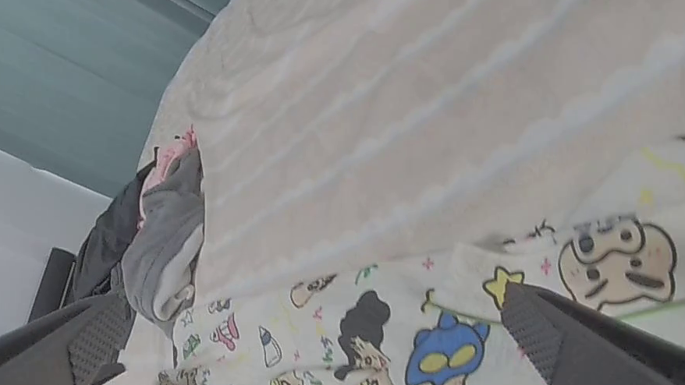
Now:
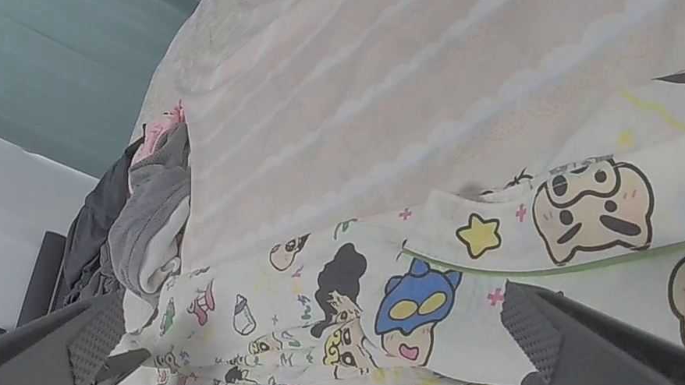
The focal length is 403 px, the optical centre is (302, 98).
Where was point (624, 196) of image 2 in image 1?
[648, 253]
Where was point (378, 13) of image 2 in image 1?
[397, 51]
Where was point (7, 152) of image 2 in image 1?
[14, 168]
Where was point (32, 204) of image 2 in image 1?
[40, 221]
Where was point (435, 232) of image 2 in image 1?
[462, 285]
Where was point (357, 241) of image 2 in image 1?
[380, 289]
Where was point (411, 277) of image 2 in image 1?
[440, 330]
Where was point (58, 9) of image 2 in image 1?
[68, 28]
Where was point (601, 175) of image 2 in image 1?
[627, 235]
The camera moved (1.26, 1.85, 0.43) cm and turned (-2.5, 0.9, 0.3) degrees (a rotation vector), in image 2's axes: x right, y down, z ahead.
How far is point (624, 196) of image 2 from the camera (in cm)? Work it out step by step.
Match in image 1: (648, 253)
Lens distortion: too large to triangulate
Estimated depth ≈ 12.3 cm
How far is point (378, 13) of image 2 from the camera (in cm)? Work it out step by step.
Match in image 1: (397, 51)
Lens distortion: small
Without the rotation = (397, 51) rotated by (2.5, -0.9, -0.3) degrees = (391, 33)
Disparity in y = 33 − 13 = 20 px
Pixels from centre = 33 − 98 = -65 px
Depth = (focal length × move down − pixels from centre × move ahead) ÷ disparity = (403 × 1.85 − (-65) × 0.43) ÷ 20 = (745.55 − (-27.95)) ÷ 20 = 773.5 ÷ 20 = 38.7 cm
